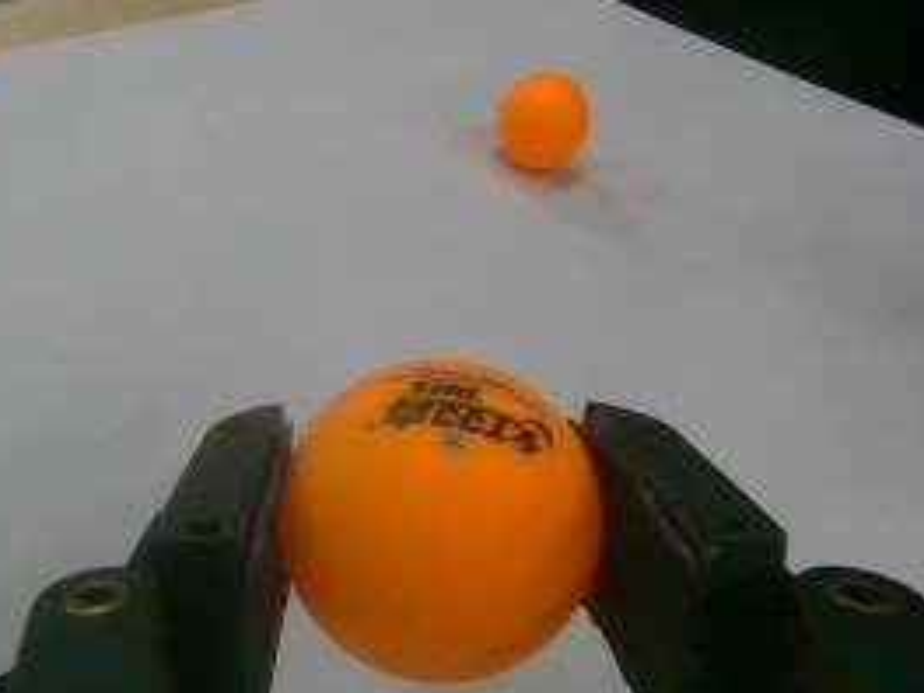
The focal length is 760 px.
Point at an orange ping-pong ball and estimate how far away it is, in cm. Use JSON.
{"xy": [439, 509], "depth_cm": 7.4}
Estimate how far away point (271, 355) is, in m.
0.242
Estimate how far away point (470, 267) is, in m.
0.288
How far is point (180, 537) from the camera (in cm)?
6.7
